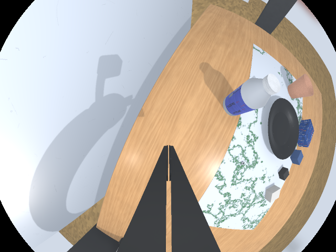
The plate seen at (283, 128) sits 39.2 centimetres from the gripper's fingertips.
For alignment with the bottle, the direction of travel is right.
The fingertips would draw level with the bottle after a forward move of 6.6 centimetres.
